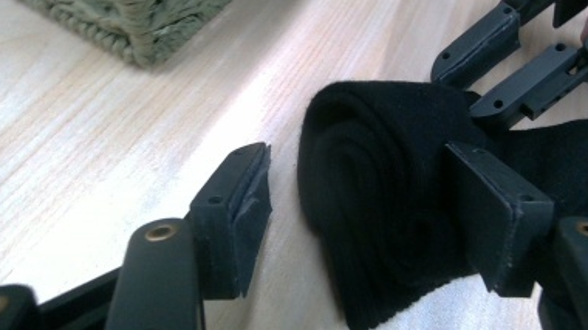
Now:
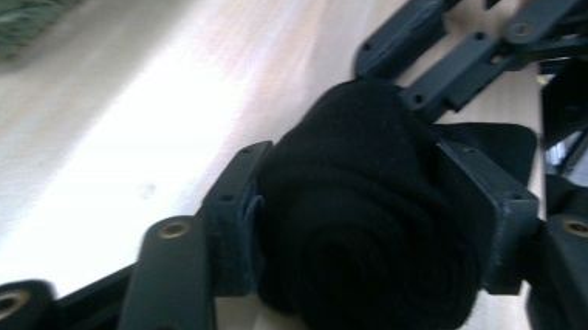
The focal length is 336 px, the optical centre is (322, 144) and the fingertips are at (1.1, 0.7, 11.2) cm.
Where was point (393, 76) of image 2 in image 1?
[466, 85]
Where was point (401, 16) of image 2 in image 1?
[481, 28]
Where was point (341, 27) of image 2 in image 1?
[417, 46]
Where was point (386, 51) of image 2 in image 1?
[463, 60]
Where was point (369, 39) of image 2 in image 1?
[448, 48]
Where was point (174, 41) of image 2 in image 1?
[280, 53]
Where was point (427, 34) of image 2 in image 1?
[502, 47]
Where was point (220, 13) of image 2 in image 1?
[316, 30]
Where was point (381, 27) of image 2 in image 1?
[461, 37]
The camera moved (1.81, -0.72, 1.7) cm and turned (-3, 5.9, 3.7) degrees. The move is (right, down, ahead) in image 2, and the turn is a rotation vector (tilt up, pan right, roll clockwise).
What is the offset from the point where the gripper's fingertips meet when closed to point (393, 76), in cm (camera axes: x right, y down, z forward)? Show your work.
Same point in image 1: (466, 85)
Lens distortion: small
Corrected for the turn = (466, 85) rotated by (3, -5.9, -3.7) degrees = (424, 61)
Parallax in x = 424 - 393 = 31 px
Pixels from centre = 424 - 322 = 102 px
Depth = (focal length * move right - pixels from centre * move ahead) / parallax = (336 * 1.81 - 102 * 1.7) / 31 = (608.16 - 173.4) / 31 = 434.76 / 31 = 14.0 cm
Right of the camera = (x - centre x) * depth / focal length = (393 - 322) * 14.0 / 336 = 3.0 cm
Down from the camera = (y - centre y) * depth / focal length = (76 - 144) * 14.0 / 336 = -2.8 cm
From the fingertips = (right, down, depth) - fingertips = (3.0, -2.8, 14.0) - (1.1, 0.7, 11.2) = (1.9, -3.5, 2.8) cm
If I closed now, would that point be between the fingertips? no
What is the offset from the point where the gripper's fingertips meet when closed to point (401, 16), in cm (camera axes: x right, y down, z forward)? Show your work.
Same point in image 1: (481, 28)
Lens distortion: small
Corrected for the turn = (481, 28) rotated by (3, -5.9, -3.7) degrees = (435, 4)
Parallax in x = 435 - 401 = 34 px
Pixels from centre = 435 - 322 = 113 px
Depth = (focal length * move right - pixels from centre * move ahead) / parallax = (336 * 1.81 - 113 * 1.7) / 34 = (608.16 - 192.1) / 34 = 416.06 / 34 = 12.2 cm
Right of the camera = (x - centre x) * depth / focal length = (401 - 322) * 12.2 / 336 = 2.9 cm
Down from the camera = (y - centre y) * depth / focal length = (16 - 144) * 12.2 / 336 = -4.6 cm
From the fingertips = (right, down, depth) - fingertips = (2.9, -4.6, 12.2) - (1.1, 0.7, 11.2) = (1.8, -5.3, 1.0) cm
If I closed now, would that point be between the fingertips? no
